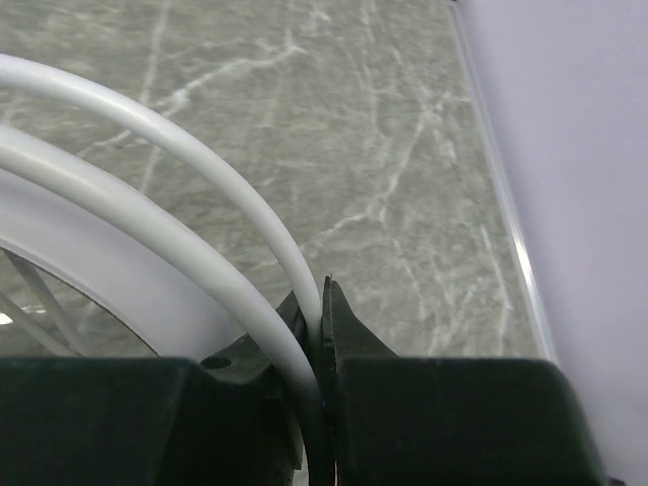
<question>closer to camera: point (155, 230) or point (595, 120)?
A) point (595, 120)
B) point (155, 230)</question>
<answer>B</answer>
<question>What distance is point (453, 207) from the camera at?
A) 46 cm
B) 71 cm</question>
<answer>A</answer>
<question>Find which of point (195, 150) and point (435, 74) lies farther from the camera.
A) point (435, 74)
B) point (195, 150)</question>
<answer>A</answer>
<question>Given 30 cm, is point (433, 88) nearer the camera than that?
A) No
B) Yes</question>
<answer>A</answer>
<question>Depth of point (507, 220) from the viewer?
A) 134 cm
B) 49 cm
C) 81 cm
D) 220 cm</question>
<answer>B</answer>
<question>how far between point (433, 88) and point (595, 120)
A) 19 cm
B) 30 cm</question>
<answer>A</answer>
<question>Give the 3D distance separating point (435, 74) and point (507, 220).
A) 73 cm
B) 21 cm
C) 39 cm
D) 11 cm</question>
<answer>B</answer>
